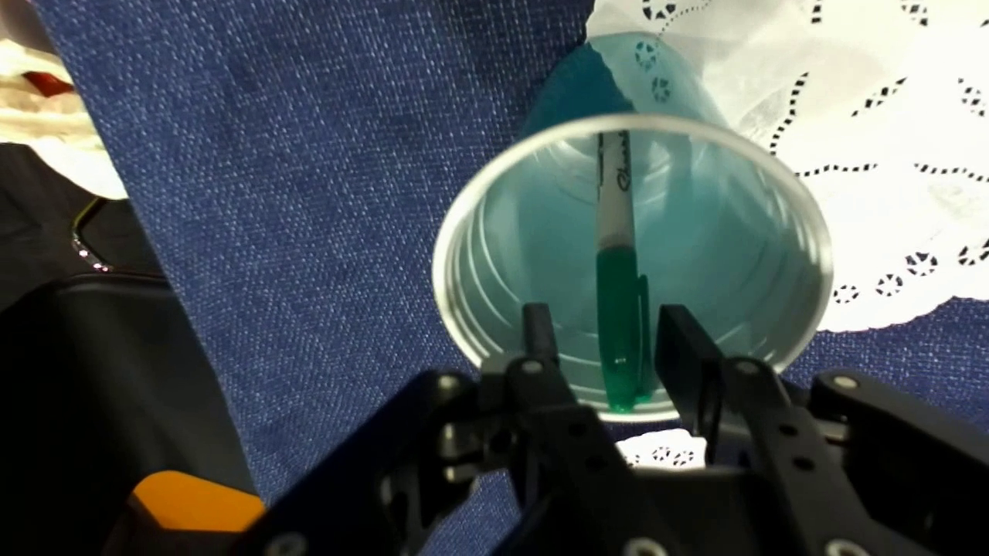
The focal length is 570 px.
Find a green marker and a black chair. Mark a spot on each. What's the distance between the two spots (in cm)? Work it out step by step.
Green marker: at (618, 325), depth ≈ 17.0 cm
Black chair: at (93, 371), depth ≈ 77.0 cm
Gap across the image ≈ 59.6 cm
Depth gap = 77.0 - 17.0 = 60.0 cm
Total distance = sqrt(gap across the image^2 + depth gap^2) = sqrt(59.6^2 + 60.0^2) = 84.6 cm
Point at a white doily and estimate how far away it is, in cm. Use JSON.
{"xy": [888, 223], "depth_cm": 24.6}
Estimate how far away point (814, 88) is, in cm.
22.0
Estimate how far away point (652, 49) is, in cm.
20.7
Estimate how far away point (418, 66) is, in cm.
23.5
